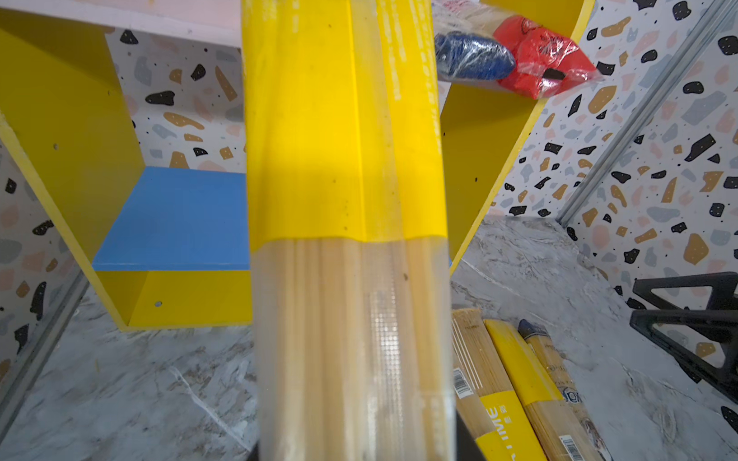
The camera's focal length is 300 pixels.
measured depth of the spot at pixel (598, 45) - 63 cm
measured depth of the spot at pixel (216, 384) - 44 cm
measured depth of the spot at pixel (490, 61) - 26 cm
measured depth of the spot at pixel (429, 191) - 7 cm
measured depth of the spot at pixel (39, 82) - 29 cm
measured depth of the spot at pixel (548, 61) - 26 cm
